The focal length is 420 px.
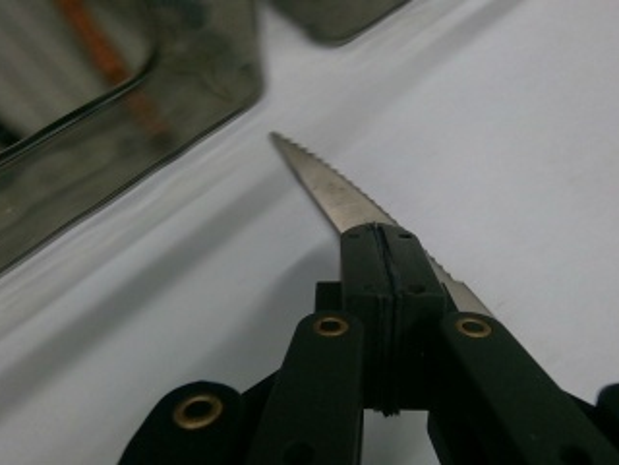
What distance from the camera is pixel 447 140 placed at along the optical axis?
0.440 ft

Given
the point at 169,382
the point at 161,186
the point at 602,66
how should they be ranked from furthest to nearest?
1. the point at 602,66
2. the point at 161,186
3. the point at 169,382

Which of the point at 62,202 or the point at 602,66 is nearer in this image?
the point at 62,202

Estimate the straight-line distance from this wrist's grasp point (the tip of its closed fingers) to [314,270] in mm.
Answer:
17

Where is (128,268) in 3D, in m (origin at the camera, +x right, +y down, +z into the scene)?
(-0.049, 0.010, 0.117)

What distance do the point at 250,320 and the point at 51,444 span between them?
0.051 m

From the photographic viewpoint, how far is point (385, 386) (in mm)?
73

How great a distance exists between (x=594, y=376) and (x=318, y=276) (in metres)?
0.077

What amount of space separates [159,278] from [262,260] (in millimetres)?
28

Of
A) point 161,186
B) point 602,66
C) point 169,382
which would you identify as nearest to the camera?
point 169,382

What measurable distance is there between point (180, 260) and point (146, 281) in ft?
0.034

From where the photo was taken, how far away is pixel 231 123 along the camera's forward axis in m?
0.137

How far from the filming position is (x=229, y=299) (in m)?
0.113

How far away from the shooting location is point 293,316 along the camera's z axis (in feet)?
0.360

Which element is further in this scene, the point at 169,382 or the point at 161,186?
the point at 161,186

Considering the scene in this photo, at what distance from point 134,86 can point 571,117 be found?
5.38 inches

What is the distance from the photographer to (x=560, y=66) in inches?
5.82

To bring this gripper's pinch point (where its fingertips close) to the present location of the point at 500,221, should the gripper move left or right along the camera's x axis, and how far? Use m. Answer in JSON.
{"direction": "right", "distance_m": 0.039}

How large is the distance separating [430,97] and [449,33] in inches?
1.31

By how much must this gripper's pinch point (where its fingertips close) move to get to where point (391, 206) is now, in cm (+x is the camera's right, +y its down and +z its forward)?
(0.7, -1.5, 1.1)

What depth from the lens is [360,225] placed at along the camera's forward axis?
10.0 centimetres

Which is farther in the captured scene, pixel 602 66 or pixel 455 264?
pixel 602 66

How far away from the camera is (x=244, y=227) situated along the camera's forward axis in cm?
12.2

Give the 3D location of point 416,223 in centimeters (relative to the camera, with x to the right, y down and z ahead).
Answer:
(3.2, -0.3, 12.2)

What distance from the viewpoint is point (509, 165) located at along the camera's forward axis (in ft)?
0.426

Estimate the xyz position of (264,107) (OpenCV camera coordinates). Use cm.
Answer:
(-1.5, -4.1, 14.0)

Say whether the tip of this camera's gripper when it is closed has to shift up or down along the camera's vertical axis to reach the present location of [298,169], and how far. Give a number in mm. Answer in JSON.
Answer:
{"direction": "up", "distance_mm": 27}
